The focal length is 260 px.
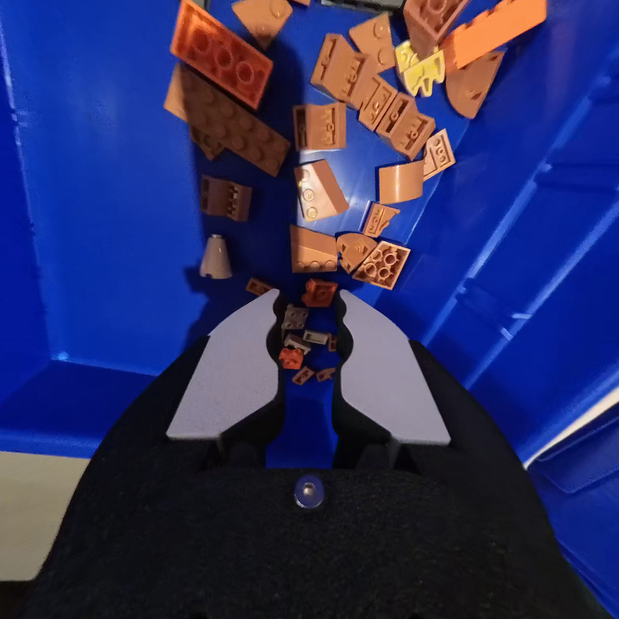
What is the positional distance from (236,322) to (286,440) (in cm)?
11.0

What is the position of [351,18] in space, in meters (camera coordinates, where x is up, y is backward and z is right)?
(0.111, -0.099, 0.016)

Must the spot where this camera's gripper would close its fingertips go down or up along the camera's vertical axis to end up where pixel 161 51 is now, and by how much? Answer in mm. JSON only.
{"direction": "up", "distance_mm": 90}

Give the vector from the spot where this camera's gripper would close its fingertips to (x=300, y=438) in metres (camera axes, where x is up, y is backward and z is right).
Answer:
(-0.096, -0.033, -0.006)

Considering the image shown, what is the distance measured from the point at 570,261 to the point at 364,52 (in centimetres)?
10.6

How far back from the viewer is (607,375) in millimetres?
65

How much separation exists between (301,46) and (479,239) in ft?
0.338

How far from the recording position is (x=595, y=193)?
73 millimetres

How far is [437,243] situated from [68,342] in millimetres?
217

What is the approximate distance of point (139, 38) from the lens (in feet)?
0.317

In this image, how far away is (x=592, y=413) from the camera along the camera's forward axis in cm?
21.7

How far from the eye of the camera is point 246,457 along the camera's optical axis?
0.058 m

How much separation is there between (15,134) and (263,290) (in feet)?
0.393

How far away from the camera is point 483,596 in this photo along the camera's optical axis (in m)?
0.039

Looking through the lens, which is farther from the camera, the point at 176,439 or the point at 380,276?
the point at 380,276

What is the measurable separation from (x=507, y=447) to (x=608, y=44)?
0.119 m

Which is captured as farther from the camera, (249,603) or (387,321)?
(387,321)

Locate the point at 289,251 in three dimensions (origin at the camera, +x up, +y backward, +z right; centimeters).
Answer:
(3.2, -14.2, -1.1)

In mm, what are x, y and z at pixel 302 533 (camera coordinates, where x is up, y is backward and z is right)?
(-38, -45, -1)

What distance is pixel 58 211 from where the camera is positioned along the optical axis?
0.123m

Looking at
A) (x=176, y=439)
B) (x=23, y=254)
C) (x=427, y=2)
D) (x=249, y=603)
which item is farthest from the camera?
(x=23, y=254)

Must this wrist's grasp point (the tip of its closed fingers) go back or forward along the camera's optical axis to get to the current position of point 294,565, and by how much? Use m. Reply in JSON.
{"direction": "back", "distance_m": 0.103}

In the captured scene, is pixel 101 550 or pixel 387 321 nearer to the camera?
pixel 101 550

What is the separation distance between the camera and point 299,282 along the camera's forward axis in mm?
152

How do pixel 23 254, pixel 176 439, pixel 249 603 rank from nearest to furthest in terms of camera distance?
pixel 249 603
pixel 176 439
pixel 23 254

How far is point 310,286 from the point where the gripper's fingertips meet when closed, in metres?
0.005

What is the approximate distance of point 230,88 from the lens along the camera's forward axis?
9.7cm
